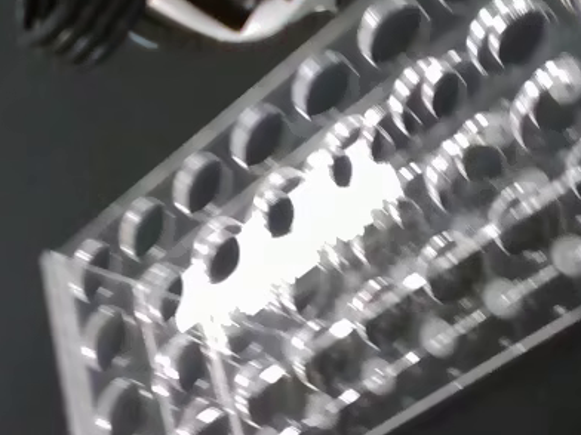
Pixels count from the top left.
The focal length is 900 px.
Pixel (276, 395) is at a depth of 12.0 inches.
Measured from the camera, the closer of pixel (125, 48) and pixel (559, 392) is pixel (559, 392).
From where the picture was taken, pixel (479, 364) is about 10.5 inches away.
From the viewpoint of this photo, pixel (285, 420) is 11.8 inches away.
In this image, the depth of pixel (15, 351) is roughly 15.9 inches.
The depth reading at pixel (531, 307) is 10.3 inches.
